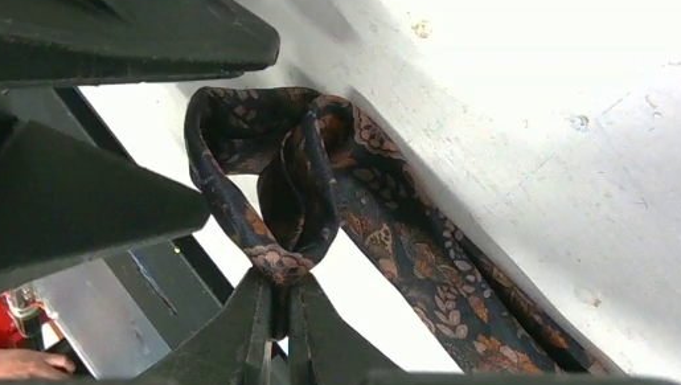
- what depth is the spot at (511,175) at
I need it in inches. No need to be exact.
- 6 inches
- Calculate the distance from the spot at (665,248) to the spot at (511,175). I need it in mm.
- 37 millimeters
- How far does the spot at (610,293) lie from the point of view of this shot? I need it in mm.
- 145 millimeters
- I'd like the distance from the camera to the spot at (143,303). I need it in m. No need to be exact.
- 0.42 meters
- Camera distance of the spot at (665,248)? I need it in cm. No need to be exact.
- 13 centimeters
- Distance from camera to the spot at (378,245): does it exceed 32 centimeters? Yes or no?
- no
